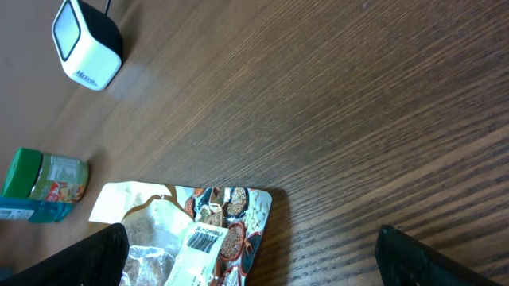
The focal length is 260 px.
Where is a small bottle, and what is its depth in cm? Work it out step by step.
Location: (46, 177)
Opposite edges: (42, 200), (50, 153)
Size in the image = sqrt((50 - 42)**2 + (200 - 153)**2) = 48 px
True size ~ 6.3 cm
Distance = focal length * true size / size in the image = 260 * 6.3 / 48 = 34.1 cm
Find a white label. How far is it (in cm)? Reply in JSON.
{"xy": [20, 214], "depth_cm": 37.1}
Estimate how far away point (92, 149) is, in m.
0.399
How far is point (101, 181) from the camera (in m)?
0.341
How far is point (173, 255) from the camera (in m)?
0.177
